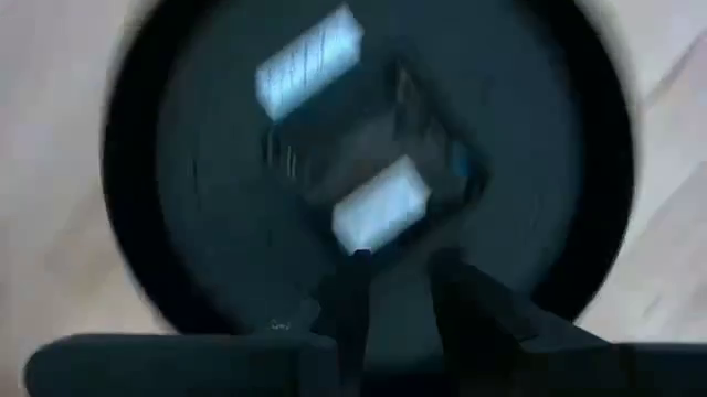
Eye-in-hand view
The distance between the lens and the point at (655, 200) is 19.7 cm.
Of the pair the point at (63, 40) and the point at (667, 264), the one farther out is the point at (667, 264).
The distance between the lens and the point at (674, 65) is 18.9 cm.
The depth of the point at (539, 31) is 17.9 cm.
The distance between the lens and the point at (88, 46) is 16.6 cm.
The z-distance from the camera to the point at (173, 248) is 17.8 cm.
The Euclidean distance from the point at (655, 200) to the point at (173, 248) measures 25.9 cm.
